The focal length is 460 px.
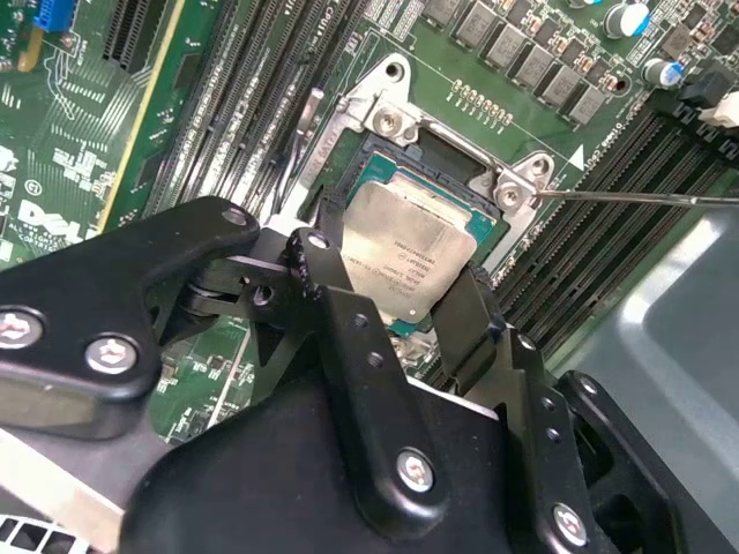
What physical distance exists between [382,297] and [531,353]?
0.06 metres

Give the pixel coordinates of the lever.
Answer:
(636, 199)

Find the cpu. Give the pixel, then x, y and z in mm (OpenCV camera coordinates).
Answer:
[408,255], at (13, -6, 152)

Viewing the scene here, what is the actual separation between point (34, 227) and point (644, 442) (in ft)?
0.63

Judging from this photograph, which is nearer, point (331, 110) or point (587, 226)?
point (331, 110)

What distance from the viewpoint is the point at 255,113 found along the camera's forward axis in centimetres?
13.7

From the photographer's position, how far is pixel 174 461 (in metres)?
0.06

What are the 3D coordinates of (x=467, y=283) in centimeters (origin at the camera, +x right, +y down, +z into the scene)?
(3.3, 0.3, 15.1)

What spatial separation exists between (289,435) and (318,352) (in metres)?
0.02

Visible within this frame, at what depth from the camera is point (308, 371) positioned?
0.08 meters

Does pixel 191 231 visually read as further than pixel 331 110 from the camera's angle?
No

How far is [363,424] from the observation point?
6.7 centimetres

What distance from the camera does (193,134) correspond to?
0.14 m

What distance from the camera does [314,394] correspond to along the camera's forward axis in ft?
0.25

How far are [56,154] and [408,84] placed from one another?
11.2 centimetres

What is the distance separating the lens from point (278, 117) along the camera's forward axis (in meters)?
0.14

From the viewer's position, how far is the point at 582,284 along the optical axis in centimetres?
17.0

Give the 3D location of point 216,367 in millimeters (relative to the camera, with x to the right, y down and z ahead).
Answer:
(-61, 38, 185)

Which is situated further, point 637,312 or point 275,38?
point 637,312

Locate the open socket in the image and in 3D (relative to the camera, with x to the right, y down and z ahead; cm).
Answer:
(447,156), at (2.5, -3.7, 14.6)
